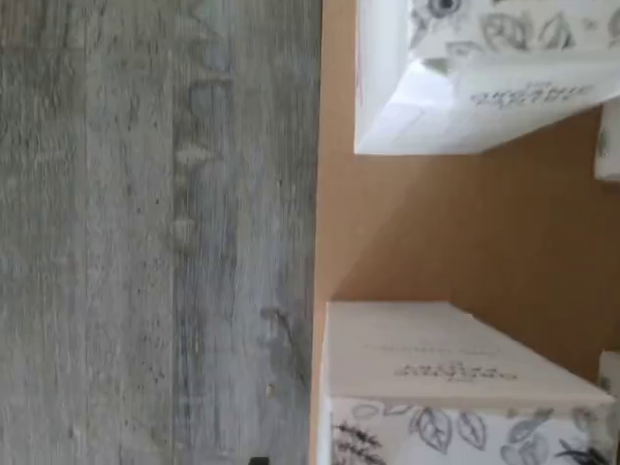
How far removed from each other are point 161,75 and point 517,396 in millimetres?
318

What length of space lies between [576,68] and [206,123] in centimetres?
28.2

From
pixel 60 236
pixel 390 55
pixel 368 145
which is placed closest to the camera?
pixel 390 55

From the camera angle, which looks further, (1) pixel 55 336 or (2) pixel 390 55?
(1) pixel 55 336

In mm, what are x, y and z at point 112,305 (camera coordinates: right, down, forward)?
(-133, 40, 380)

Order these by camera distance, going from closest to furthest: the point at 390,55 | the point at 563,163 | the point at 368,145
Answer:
the point at 390,55, the point at 368,145, the point at 563,163

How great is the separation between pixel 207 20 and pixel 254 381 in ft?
0.770

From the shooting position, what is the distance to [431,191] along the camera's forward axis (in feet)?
1.018

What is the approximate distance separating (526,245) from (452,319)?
91 millimetres

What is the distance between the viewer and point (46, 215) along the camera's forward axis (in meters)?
0.377

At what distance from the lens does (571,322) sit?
0.311m

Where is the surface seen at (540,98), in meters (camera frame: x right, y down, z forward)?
(0.057, -0.037, 0.151)

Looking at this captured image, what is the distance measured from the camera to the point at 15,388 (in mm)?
381

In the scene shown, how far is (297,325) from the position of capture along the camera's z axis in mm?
385

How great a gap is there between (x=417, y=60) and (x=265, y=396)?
0.298 m

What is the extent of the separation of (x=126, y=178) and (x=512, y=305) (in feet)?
0.813

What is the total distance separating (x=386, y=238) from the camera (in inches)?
12.27

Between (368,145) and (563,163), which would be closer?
(368,145)

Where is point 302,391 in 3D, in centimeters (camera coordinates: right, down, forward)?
(-1.0, 9.8, 38.7)

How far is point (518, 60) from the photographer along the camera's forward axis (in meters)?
0.126

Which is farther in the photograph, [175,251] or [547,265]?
[175,251]

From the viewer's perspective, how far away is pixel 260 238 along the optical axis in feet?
1.253

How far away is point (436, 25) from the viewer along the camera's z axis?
127 mm
